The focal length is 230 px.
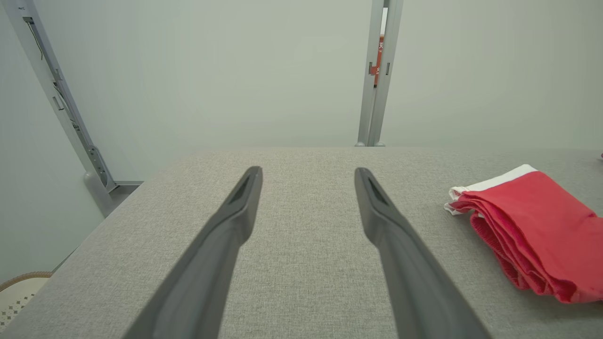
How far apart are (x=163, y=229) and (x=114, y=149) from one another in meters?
0.757

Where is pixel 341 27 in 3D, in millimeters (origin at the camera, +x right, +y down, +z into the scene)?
(112, -373, 631)

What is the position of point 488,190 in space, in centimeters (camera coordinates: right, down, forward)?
(22.5, 3.5, 27.0)

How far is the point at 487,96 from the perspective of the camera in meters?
0.707

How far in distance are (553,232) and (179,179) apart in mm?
502

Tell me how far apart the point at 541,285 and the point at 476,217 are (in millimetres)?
81

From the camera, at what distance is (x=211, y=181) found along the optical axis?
38.3 cm

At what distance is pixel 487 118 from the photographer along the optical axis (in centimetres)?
74.2

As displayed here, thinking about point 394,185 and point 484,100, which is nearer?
point 394,185

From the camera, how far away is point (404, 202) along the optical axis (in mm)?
316

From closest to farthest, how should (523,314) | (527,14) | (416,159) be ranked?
(523,314)
(416,159)
(527,14)

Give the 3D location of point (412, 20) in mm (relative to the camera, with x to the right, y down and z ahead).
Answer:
(305, -387, 616)

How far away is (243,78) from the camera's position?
704 mm

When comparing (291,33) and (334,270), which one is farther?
(291,33)

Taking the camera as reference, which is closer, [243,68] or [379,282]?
[379,282]

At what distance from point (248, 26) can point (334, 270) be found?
2.153 ft

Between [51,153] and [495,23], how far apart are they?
1218mm

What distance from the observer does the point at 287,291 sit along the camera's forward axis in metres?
0.220

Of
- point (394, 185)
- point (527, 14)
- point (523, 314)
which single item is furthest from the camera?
point (527, 14)

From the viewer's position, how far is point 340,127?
30.59 inches

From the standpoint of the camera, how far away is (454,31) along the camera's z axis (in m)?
0.624

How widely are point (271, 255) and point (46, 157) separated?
66.0 centimetres

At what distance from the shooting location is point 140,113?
764mm
